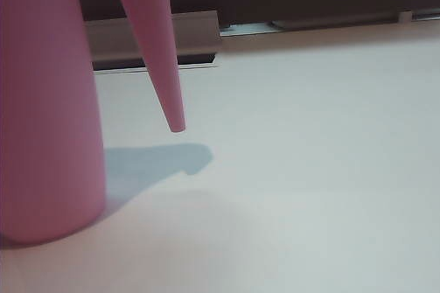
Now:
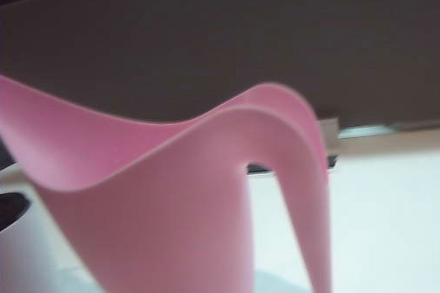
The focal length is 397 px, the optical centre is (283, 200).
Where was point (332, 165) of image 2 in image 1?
[211, 61]
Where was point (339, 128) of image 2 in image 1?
[220, 23]
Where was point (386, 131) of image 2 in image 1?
[268, 30]
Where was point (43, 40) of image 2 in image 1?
out of view
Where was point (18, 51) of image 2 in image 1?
out of view
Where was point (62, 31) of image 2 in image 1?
out of view
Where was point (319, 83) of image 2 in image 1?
out of view
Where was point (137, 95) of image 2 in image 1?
out of view
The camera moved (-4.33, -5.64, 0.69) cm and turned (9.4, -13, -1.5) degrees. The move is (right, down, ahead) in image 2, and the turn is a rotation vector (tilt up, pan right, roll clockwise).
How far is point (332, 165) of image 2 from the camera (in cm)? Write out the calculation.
In image 1: (211, 61)
Lens distortion: small
Without the rotation = (211, 61) rotated by (-9.4, 13, 1.5) degrees = (306, 132)
Parallax in y = 132 - 165 = -33 px
Pixels from centre = 132 - 200 = -68 px
Depth = (focal length · move down - pixels from centre · move ahead) / parallax = (397 · (-5.64) - (-68) · 0.69) / (-33) = (-2239.08 - (-46.92)) / (-33) = -2192.16 / (-33) = 66.4 cm
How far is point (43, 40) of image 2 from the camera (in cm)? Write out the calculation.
In image 1: out of view, so can't triangulate
Depth ≈ 75.4 cm
